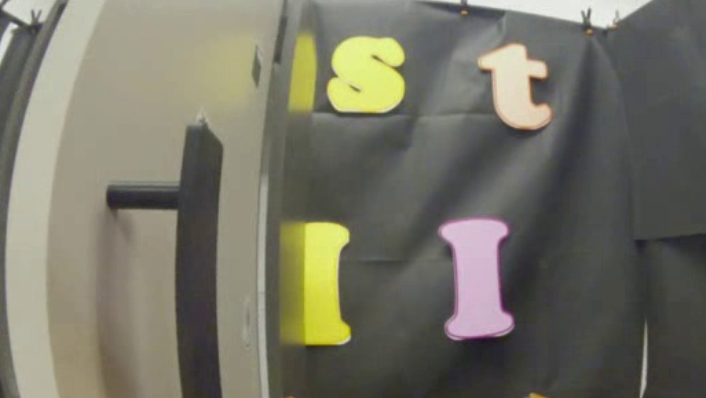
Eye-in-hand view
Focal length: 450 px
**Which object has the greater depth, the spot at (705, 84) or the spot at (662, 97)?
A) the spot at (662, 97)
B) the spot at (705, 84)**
A

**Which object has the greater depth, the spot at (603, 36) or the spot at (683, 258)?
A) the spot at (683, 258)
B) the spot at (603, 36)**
B

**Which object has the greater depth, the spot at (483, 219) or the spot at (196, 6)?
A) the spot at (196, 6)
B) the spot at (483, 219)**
B

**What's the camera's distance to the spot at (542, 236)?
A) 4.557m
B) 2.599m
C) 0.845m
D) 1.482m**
C

